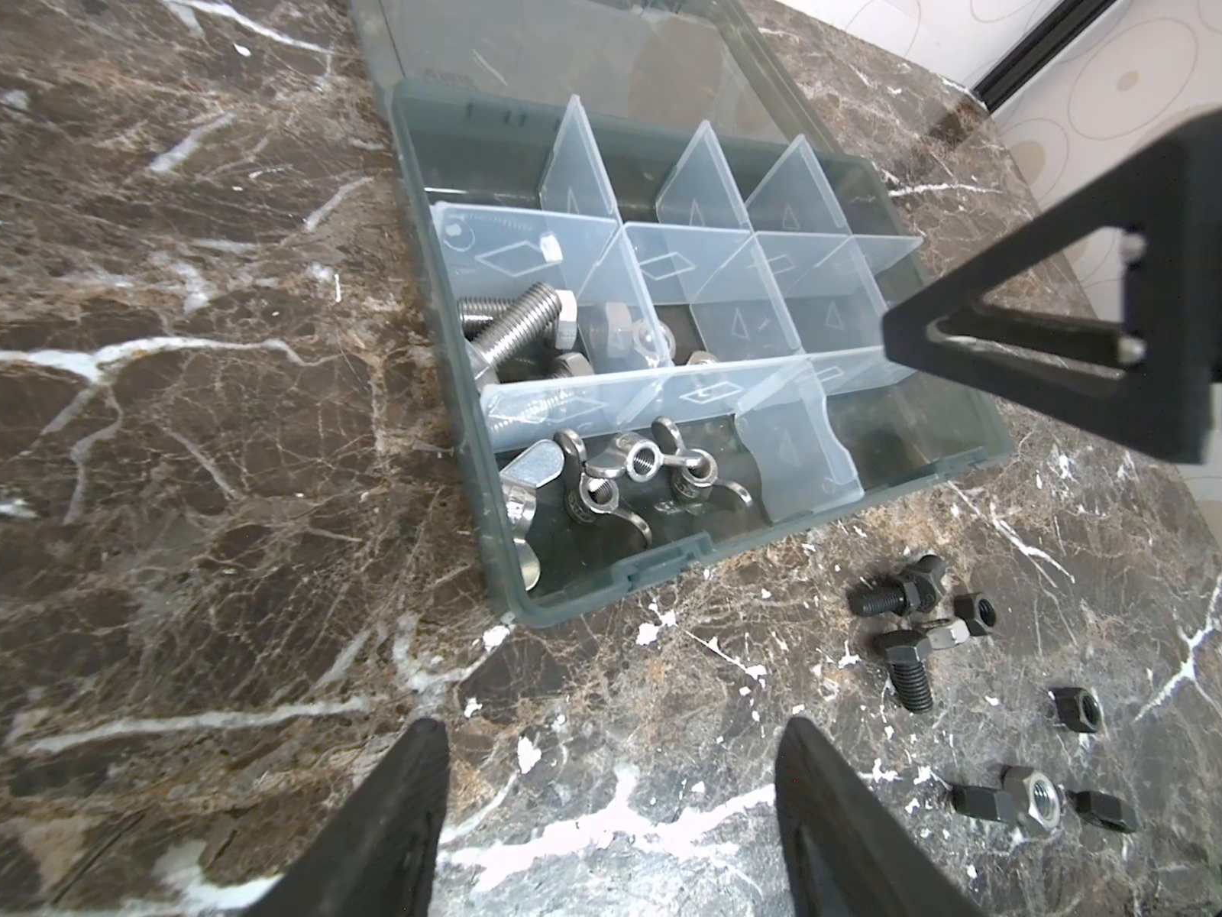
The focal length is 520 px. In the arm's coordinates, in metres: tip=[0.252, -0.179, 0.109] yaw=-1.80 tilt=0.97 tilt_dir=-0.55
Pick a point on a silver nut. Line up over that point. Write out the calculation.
Silver nut: at (1036, 794)
Going straight down, the gripper lands at: (489, 730)
Error right in the picture ≈ 0.285 m
Error up in the picture ≈ -0.032 m
Picture right, in the arm's axes = (cos(yaw), sin(yaw)) = (cos(-1.80), sin(-1.80)) = (-0.227, -0.974)
Picture up, in the arm's axes = (-sin(yaw), cos(yaw)) = (0.974, -0.227)
Move = error right * picture right + error up * picture up = 0.285 * (-0.227, -0.974) + (-0.032) * (0.974, -0.227) = (-0.096, -0.270) m
Goal = tip + move = (0.252, -0.179) + (-0.096, -0.270) = (0.156, -0.449) m
Distance to move = sqrt((-0.096)^2 + (-0.270)^2) = 0.287 m
Lined up already (within 0.02 m)? 0.287 >= 0.02, so no
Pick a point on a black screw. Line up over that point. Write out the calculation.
Black screw: at (908, 594)
Going straight down, the gripper lands at: (489, 730)
Error right in the picture ≈ 0.205 m
Error up in the picture ≈ 0.055 m
Picture right, in the arm's axes = (cos(yaw), sin(yaw)) = (cos(-1.80), sin(-1.80)) = (-0.227, -0.974)
Picture up, in the arm's axes = (-sin(yaw), cos(yaw)) = (0.974, -0.227)
Move = error right * picture right + error up * picture up = 0.205 * (-0.227, -0.974) + 0.055 * (0.974, -0.227) = (0.007, -0.212) m
Goal = tip + move = (0.252, -0.179) + (0.007, -0.212) = (0.259, -0.391) m
Distance to move = sqrt(0.007^2 + (-0.212)^2) = 0.212 m
Lined up already (within 0.02 m)? 0.212 >= 0.02, so no
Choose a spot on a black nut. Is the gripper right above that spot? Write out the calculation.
Black nut: at (1076, 701)
Going straight down, the gripper lands at: (489, 730)
Error right in the picture ≈ 0.341 m
Error up in the picture ≈ 0.009 m
Picture right, in the arm's axes = (cos(yaw), sin(yaw)) = (cos(-1.80), sin(-1.80)) = (-0.227, -0.974)
Picture up, in the arm's axes = (-sin(yaw), cos(yaw)) = (0.974, -0.227)
Move = error right * picture right + error up * picture up = 0.341 * (-0.227, -0.974) + 0.009 * (0.974, -0.227) = (-0.069, -0.334) m
Goal = tip + move = (0.252, -0.179) + (-0.069, -0.334) = (0.183, -0.513) m
Distance to move = sqrt((-0.069)^2 + (-0.334)^2) = 0.341 m
Lined up (within 0.02 m)? 0.341 >= 0.02, so no
